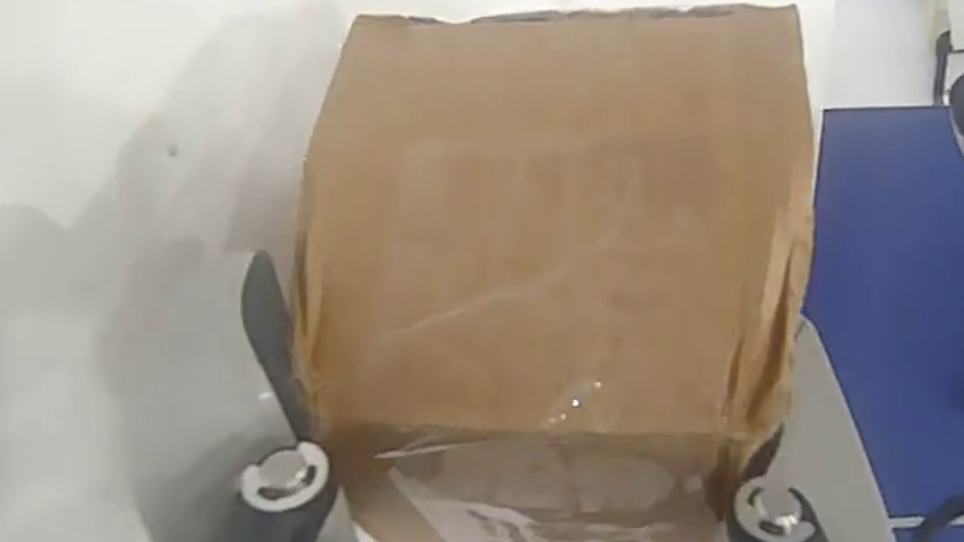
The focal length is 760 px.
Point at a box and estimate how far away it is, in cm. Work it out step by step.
Position in the image: (553, 229)
Endpoints: (295, 277), (802, 297)
Apparent size = sqrt((802 - 295)^2 + (297 - 277)^2) = 507 px
Real size: about 7.3 cm
Distance from the camera = focal length * real size / apparent size = 760 * 7.3 / 507 = 10.9 cm
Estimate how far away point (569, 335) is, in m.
0.10
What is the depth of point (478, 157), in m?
0.12
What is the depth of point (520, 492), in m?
0.11
